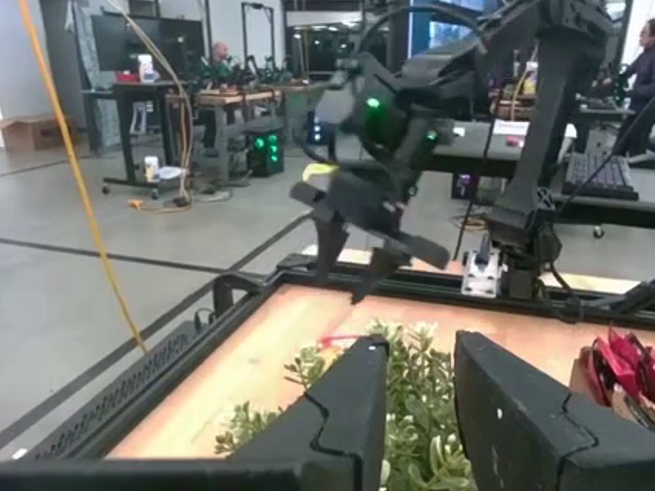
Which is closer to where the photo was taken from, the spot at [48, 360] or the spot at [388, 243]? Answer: spot at [388, 243]
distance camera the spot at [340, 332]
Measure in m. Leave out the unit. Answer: 0.66
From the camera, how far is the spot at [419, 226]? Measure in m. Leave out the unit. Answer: 3.44
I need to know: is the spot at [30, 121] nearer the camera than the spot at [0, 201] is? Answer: No.
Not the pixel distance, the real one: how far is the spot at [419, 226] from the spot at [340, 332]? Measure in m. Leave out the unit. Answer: 2.86
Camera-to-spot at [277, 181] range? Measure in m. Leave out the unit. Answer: 5.06
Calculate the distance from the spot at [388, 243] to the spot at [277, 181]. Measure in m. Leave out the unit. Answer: 4.64
